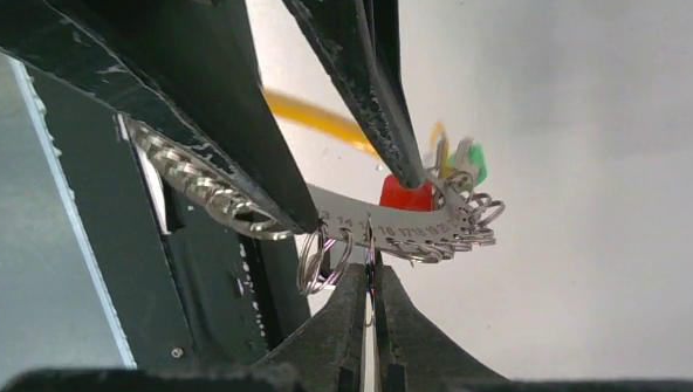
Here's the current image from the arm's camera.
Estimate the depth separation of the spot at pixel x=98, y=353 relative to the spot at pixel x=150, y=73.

Behind the spot at pixel x=150, y=73, at a greater camera distance, sits the spot at pixel x=98, y=353, by 33.2 cm.

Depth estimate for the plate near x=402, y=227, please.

The camera sees the plate near x=402, y=227 at a depth of 17.0 cm.

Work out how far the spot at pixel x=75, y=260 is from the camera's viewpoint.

Relative to the camera, the spot at pixel x=75, y=260 sits at a depth of 40.4 cm.

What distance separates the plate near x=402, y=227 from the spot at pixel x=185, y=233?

In the real scene, the plate near x=402, y=227 and the spot at pixel x=185, y=233 are separated by 25.7 cm, point to point.

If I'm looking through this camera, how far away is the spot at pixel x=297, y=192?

The camera is separated from the spot at pixel x=297, y=192 by 14.4 cm.

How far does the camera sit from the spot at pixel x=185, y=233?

Looking through the camera, the spot at pixel x=185, y=233 is about 38.6 cm away.

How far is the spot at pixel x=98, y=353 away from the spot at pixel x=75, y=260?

The straight-line distance between the spot at pixel x=98, y=353 and the spot at pixel x=75, y=260 is 9.0 cm.

